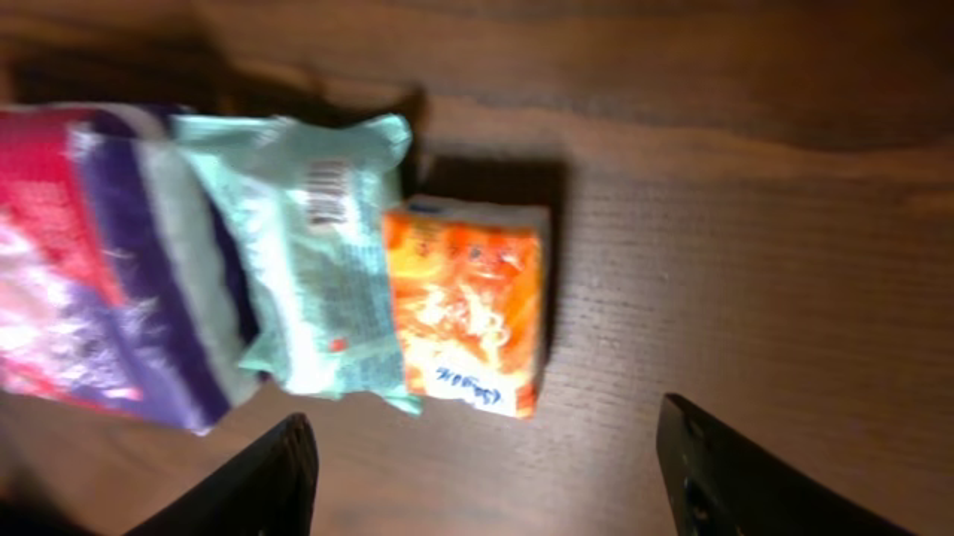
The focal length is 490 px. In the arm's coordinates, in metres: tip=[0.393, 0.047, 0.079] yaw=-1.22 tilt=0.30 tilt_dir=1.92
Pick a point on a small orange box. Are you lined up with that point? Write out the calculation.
Small orange box: at (465, 304)
Going straight down, the gripper lands at: (530, 308)
Gap right in the picture: about -0.020 m
Gap up in the picture: about -0.003 m
Picture right, in the arm's axes = (cos(yaw), sin(yaw)) = (cos(-1.22), sin(-1.22)) = (0.344, -0.939)
Picture up, in the arm's axes = (-sin(yaw), cos(yaw)) = (0.939, 0.344)
Move = gap right * picture right + gap up * picture up = -0.020 * (0.344, -0.939) + (-0.003) * (0.939, 0.344) = (-0.010, 0.018) m
Goal = tip + move = (0.393, 0.047) + (-0.010, 0.018) = (0.383, 0.065) m
Length of the move = sqrt((-0.010)^2 + 0.018^2) = 0.021 m
Lined up (within 0.02 m)? 0.021 >= 0.02, so no
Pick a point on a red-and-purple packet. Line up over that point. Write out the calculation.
Red-and-purple packet: at (90, 268)
Going straight down, the gripper lands at: (530, 308)
Gap right in the picture: about -0.149 m
Gap up in the picture: about 0.001 m
Picture right, in the arm's axes = (cos(yaw), sin(yaw)) = (cos(-1.22), sin(-1.22)) = (0.344, -0.939)
Picture up, in the arm's axes = (-sin(yaw), cos(yaw)) = (0.939, 0.344)
Move = gap right * picture right + gap up * picture up = -0.149 * (0.344, -0.939) + 0.001 * (0.939, 0.344) = (-0.050, 0.140) m
Goal = tip + move = (0.393, 0.047) + (-0.050, 0.140) = (0.343, 0.187) m
Length of the move = sqrt((-0.050)^2 + 0.140^2) = 0.149 m
Lined up already (within 0.02 m)? 0.149 >= 0.02, so no
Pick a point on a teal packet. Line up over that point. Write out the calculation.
Teal packet: at (321, 253)
Going straight down, the gripper lands at: (530, 308)
Gap right in the picture: about -0.073 m
Gap up in the picture: about 0.007 m
Picture right, in the arm's axes = (cos(yaw), sin(yaw)) = (cos(-1.22), sin(-1.22)) = (0.344, -0.939)
Picture up, in the arm's axes = (-sin(yaw), cos(yaw)) = (0.939, 0.344)
Move = gap right * picture right + gap up * picture up = -0.073 * (0.344, -0.939) + 0.007 * (0.939, 0.344) = (-0.019, 0.071) m
Goal = tip + move = (0.393, 0.047) + (-0.019, 0.071) = (0.374, 0.118) m
Length of the move = sqrt((-0.019)^2 + 0.071^2) = 0.073 m
Lined up already (within 0.02 m)? 0.073 >= 0.02, so no
